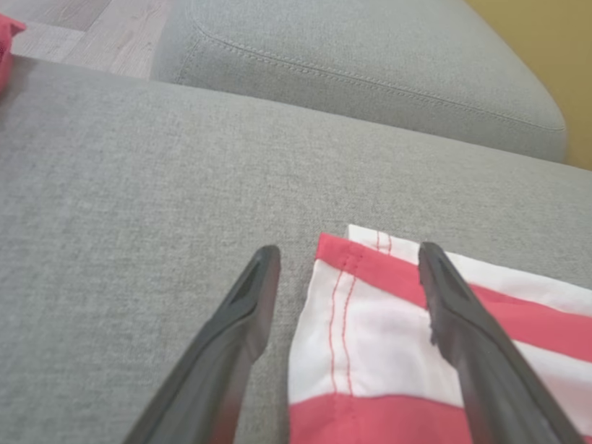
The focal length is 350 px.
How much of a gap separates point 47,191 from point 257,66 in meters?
0.263

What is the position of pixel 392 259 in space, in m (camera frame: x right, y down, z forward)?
(0.035, 0.014, 0.127)

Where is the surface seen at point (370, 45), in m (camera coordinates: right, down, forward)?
(0.083, -0.199, 0.389)

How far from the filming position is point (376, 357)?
0.105 m

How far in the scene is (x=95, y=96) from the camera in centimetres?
19.4

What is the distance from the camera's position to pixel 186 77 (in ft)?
1.207

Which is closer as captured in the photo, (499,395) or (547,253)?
(499,395)

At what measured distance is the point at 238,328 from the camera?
0.255 ft

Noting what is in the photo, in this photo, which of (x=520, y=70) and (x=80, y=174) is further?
(x=520, y=70)

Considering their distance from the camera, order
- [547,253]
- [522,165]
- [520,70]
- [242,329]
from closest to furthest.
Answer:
[242,329] < [547,253] < [522,165] < [520,70]

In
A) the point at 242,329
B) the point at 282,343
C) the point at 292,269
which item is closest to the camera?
the point at 242,329

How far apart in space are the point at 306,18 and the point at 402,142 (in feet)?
0.769

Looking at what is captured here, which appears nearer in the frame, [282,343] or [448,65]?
[282,343]

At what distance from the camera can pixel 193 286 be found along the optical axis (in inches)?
4.88

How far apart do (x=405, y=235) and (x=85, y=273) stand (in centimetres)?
12.5

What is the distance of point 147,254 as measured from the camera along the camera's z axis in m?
0.130

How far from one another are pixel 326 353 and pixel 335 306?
0.63 inches

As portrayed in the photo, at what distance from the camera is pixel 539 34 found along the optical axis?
57.6 cm

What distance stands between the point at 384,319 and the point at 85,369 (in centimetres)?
8.6

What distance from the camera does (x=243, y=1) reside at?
15.13 inches

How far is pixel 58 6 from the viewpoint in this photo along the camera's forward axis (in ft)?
3.180

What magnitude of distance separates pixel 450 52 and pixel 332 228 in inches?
15.54

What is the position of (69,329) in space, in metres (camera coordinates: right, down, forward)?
(-0.064, 0.031, 0.108)
